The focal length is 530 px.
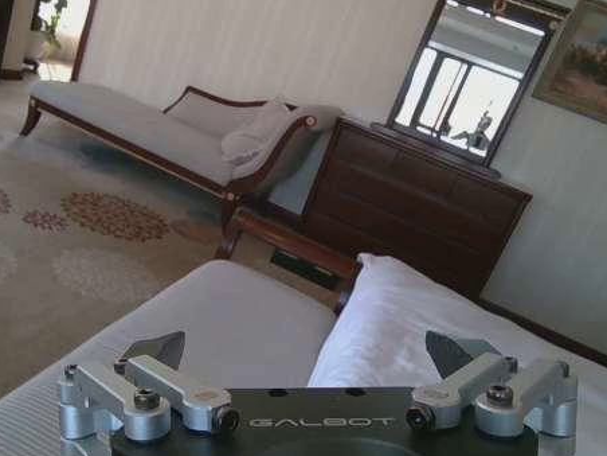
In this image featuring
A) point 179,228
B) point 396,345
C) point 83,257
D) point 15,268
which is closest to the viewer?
point 396,345

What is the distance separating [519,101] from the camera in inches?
127.19

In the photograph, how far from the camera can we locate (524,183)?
131.40 inches

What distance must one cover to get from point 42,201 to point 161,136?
834 mm

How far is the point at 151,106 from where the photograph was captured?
148.48 inches

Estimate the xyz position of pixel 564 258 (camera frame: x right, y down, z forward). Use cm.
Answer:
(162.4, 19.2, 337.0)

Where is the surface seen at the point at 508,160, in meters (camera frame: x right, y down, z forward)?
(1.268, -0.418, 3.340)

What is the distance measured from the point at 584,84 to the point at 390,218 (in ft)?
4.529

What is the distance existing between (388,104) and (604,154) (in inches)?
51.54

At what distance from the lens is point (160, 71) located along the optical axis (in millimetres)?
3796

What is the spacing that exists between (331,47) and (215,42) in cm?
82.3

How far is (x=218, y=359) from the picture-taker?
1186mm

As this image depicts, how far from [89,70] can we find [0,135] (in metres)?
0.990

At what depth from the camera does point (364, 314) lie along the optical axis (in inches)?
53.09

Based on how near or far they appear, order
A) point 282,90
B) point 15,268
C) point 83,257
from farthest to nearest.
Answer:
point 282,90 → point 83,257 → point 15,268

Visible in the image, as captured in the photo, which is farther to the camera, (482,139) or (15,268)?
(482,139)

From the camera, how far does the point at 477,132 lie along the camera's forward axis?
332.5cm

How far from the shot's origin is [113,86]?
3907 mm

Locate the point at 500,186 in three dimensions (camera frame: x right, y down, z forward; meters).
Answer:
(1.073, -0.229, 2.943)

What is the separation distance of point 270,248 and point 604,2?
236.4 centimetres

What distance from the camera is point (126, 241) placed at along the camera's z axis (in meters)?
2.536

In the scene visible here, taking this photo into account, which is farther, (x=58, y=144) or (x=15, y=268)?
(x=58, y=144)

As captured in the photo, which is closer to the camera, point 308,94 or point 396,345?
point 396,345
